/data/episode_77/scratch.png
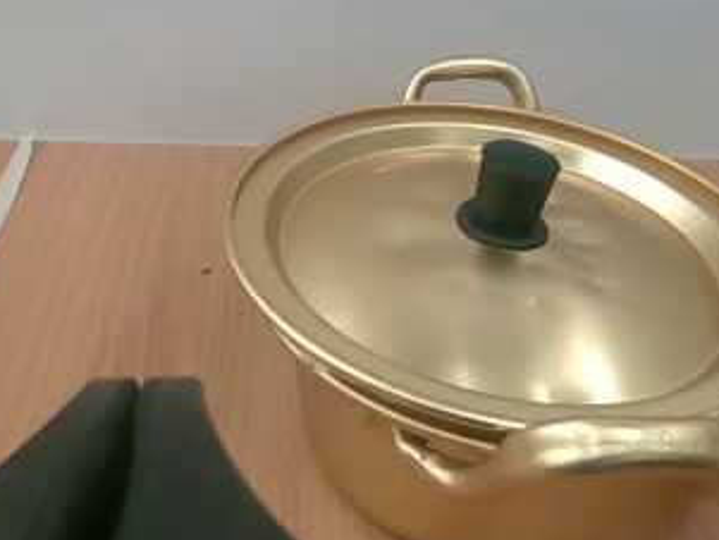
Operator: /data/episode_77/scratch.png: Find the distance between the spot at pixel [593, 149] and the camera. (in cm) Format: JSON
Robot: {"answer_cm": 34.2}
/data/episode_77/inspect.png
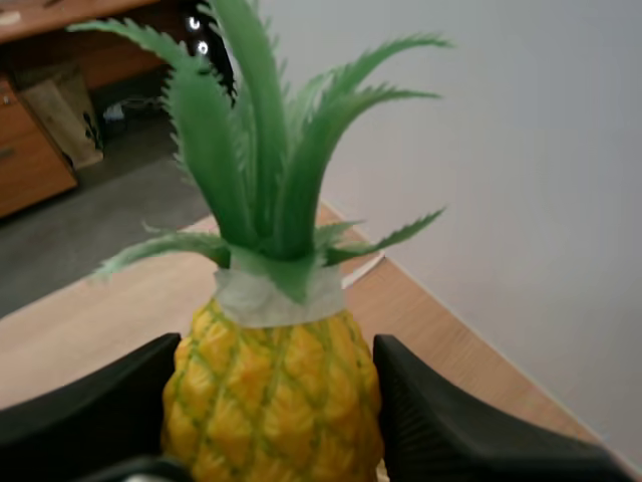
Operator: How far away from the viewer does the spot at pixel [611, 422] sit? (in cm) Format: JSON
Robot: {"answer_cm": 28.9}
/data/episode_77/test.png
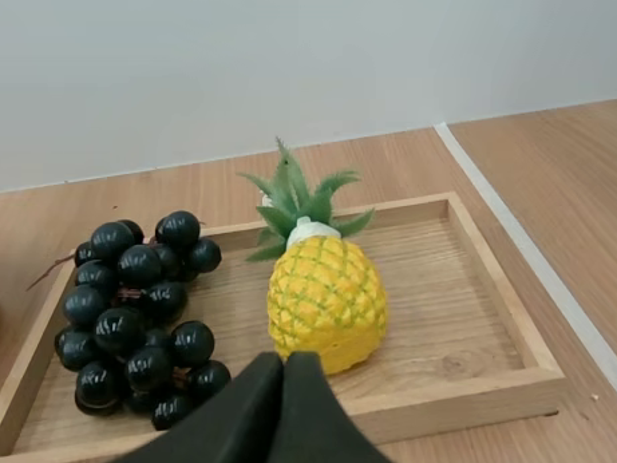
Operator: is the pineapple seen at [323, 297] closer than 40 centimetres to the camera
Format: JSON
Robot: {"answer": true}
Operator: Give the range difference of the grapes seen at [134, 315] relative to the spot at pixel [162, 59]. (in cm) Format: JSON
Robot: {"answer_cm": -18.9}
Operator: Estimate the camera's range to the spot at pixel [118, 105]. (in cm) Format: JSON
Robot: {"answer_cm": 45.3}
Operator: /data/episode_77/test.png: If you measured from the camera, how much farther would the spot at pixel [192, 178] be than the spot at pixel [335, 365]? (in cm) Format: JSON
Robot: {"answer_cm": 22.5}
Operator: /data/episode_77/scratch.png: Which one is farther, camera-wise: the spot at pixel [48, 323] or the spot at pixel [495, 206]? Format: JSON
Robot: {"answer": "spot at pixel [48, 323]"}
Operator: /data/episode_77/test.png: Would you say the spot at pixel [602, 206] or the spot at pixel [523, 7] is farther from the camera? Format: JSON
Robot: {"answer": "spot at pixel [523, 7]"}
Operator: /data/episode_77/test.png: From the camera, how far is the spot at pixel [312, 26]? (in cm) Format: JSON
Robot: {"answer_cm": 42.6}
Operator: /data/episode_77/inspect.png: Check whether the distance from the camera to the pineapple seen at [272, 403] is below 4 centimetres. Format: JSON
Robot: {"answer": false}
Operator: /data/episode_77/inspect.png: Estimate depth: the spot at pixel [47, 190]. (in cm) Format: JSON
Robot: {"answer_cm": 150.4}
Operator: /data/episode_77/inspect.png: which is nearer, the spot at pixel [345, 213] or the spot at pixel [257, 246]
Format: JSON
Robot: {"answer": "spot at pixel [257, 246]"}
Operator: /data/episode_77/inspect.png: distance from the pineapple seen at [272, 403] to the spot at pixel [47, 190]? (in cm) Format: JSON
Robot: {"answer_cm": 179.5}
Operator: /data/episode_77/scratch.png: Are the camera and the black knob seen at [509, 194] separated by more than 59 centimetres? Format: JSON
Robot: {"answer": false}
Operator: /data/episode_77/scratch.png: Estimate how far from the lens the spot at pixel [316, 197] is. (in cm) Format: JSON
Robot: {"answer_cm": 30.4}
